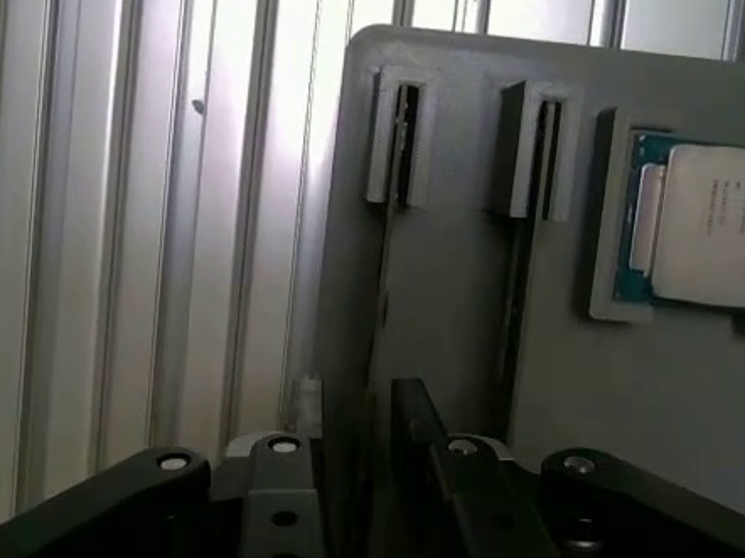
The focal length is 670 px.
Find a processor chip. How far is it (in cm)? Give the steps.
Pixel: (722, 219)
Edge pixels: (714, 305), (731, 147)
Apparent size = √((731 - 714)² + (305 - 147)²) = 159 px
Physical size ≈ 4.2 cm
Distance = focal length × physical size / apparent size = 670 × 4.2 / 159 = 17.7 cm
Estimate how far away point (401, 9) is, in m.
0.195
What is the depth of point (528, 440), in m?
0.193
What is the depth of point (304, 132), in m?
0.198
